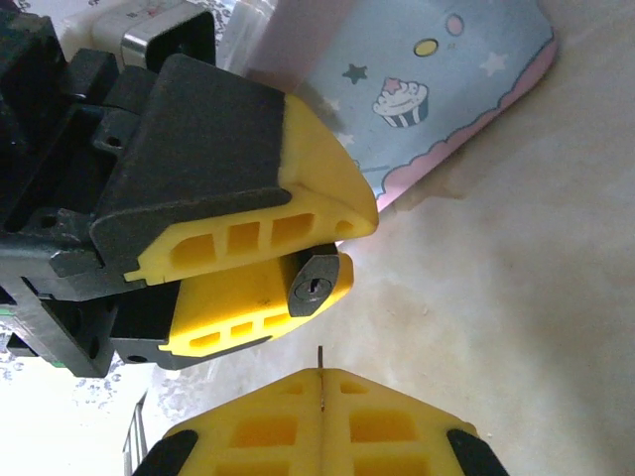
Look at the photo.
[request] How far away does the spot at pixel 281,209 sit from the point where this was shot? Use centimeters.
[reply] ~8.8 centimeters
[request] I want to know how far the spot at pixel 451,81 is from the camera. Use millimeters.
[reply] ~116 millimeters
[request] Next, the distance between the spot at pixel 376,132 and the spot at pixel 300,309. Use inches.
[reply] ~2.5 inches
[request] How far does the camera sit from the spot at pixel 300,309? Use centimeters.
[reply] ~12.3 centimeters
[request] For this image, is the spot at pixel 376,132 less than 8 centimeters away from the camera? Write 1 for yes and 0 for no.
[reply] 0
